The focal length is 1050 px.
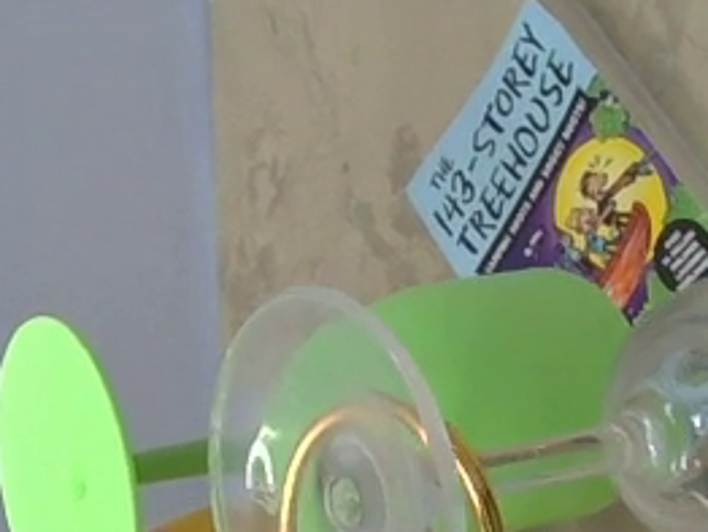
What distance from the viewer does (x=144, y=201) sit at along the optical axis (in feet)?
2.38

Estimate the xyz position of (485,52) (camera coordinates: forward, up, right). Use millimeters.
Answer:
(545, 105, 67)

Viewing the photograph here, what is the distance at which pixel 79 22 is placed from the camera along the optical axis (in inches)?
27.56

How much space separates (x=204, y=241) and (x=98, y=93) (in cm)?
11.8

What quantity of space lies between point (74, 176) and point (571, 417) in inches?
19.02

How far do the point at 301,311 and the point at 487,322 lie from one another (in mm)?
132

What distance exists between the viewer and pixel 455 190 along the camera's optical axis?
535 mm

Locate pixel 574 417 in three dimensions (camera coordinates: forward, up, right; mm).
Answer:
(288, -42, 61)

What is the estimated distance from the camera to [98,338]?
0.71m

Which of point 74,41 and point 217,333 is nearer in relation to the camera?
point 74,41

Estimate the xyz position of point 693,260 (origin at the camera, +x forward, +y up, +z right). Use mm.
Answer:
(430, 2, 140)

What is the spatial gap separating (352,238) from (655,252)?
22.3 centimetres

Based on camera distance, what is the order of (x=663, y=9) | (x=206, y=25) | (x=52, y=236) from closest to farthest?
(x=663, y=9) < (x=52, y=236) < (x=206, y=25)

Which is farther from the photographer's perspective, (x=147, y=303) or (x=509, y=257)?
(x=147, y=303)

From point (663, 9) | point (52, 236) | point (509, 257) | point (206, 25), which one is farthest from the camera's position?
point (206, 25)

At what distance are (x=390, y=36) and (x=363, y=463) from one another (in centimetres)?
46.2

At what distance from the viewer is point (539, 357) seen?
289 millimetres

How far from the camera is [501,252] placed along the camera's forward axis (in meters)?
0.51

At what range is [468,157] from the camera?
527 mm

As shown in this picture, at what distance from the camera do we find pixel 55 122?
0.69 metres

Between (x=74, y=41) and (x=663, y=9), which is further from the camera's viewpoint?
(x=74, y=41)

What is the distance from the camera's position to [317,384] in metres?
0.17

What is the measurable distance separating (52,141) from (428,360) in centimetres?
47.1
